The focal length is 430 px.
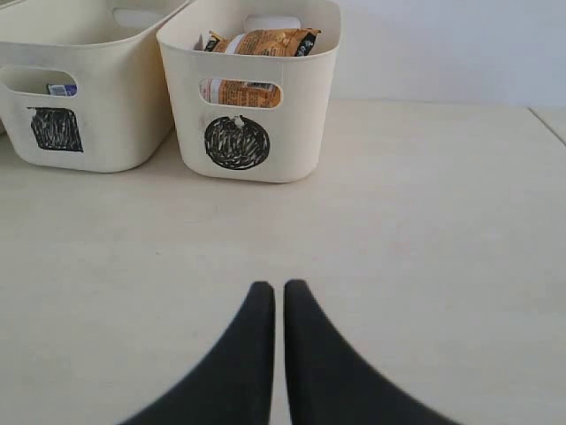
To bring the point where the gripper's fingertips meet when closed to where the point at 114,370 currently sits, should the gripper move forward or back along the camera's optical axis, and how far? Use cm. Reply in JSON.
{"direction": "forward", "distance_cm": 17.4}

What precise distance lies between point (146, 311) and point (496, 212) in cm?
35.0

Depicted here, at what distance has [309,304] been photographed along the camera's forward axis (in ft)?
0.324

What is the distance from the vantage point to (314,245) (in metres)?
0.401

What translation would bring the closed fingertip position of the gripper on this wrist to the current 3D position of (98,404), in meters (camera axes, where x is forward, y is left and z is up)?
(0.155, 0.114, -0.100)

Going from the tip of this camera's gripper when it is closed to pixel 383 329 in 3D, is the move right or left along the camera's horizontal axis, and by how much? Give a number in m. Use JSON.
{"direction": "right", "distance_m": 0.077}

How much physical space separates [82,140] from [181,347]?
10.00 inches

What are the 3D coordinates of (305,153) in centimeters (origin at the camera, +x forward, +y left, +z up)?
(46.1, -2.5, 4.3)

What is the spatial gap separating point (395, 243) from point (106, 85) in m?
0.310

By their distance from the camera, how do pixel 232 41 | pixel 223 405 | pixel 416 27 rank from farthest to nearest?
pixel 416 27
pixel 232 41
pixel 223 405

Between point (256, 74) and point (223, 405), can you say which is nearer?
point (223, 405)

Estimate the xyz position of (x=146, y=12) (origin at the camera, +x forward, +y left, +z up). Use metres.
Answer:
(0.600, 0.185, 0.247)

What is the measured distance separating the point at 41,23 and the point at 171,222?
31.3cm

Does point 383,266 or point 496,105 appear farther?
point 496,105

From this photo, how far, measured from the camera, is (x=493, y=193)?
47.8 centimetres

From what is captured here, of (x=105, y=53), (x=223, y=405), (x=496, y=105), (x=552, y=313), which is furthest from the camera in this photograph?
(x=496, y=105)

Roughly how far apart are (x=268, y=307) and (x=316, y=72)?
1.080ft

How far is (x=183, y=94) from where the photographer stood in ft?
1.373

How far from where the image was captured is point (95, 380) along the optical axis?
11.37 inches

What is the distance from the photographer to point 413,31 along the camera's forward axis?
604mm

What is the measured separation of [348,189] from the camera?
47.6 centimetres

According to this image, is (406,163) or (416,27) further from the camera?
(416,27)

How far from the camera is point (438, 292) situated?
0.360 m

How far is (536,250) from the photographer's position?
1.330ft

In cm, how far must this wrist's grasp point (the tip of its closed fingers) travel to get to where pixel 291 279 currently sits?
24.2

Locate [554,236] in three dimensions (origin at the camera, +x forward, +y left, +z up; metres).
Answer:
(0.421, -0.261, -0.041)

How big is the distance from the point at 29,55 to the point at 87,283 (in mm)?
214
